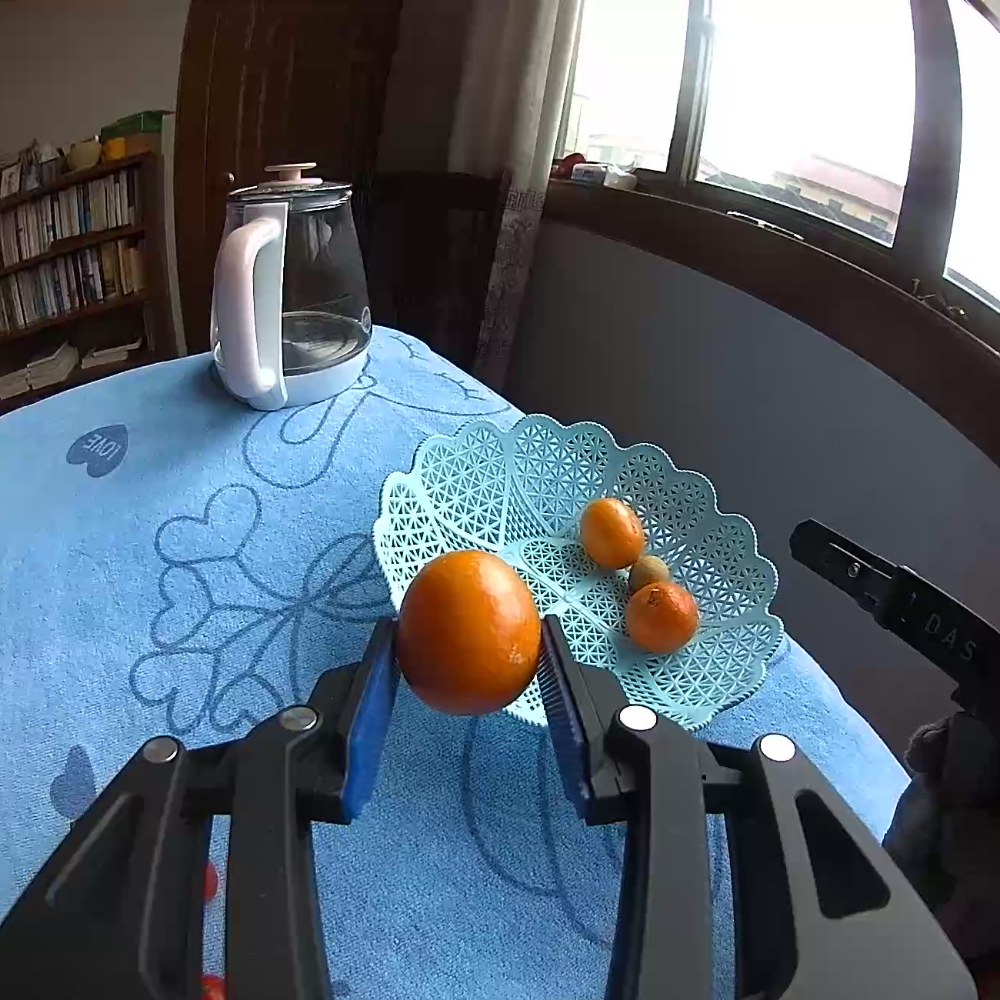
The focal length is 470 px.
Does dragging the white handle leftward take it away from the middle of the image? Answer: yes
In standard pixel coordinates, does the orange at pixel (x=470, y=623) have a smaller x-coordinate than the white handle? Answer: no
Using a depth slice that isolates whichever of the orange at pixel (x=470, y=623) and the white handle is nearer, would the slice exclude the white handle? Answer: yes
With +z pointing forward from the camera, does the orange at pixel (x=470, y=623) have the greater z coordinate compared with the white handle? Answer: no
